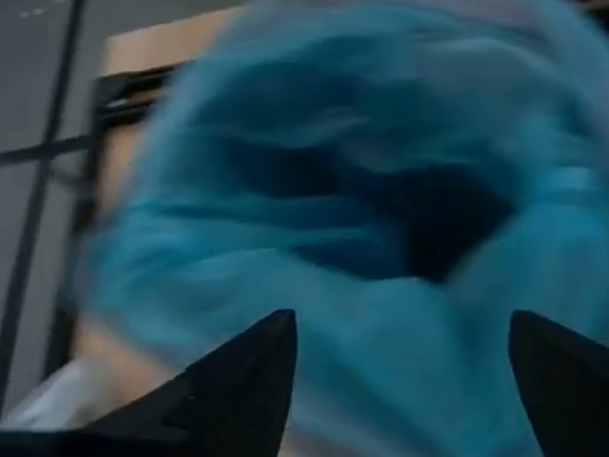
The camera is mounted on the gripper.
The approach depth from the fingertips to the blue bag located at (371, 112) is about 18.1 cm.
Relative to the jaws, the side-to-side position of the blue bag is 0.8 cm to the left.
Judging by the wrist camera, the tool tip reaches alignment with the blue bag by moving up.
